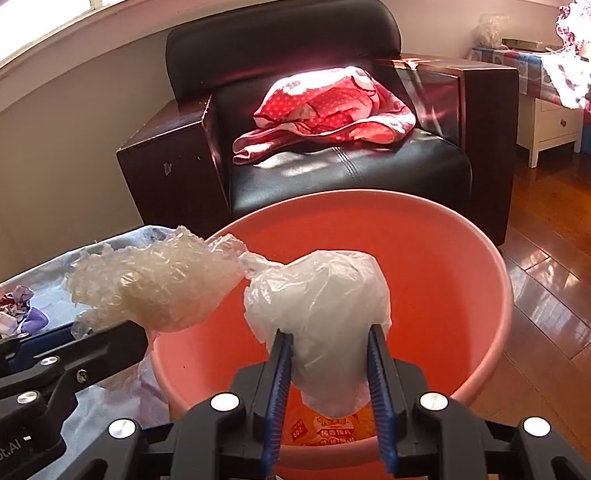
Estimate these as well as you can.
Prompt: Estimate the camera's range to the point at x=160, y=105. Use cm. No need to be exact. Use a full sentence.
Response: The point at x=160, y=105 lies at roughly 118 cm from the camera.

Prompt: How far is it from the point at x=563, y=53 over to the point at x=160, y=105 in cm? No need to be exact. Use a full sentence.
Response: The distance from the point at x=563, y=53 to the point at x=160, y=105 is 168 cm.

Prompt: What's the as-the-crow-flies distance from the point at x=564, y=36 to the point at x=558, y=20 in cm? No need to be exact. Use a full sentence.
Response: Measured point to point, the point at x=564, y=36 and the point at x=558, y=20 are 9 cm apart.

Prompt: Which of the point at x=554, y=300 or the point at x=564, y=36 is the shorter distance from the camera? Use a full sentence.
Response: From the camera's viewpoint, the closer of the point at x=554, y=300 and the point at x=564, y=36 is the point at x=554, y=300.

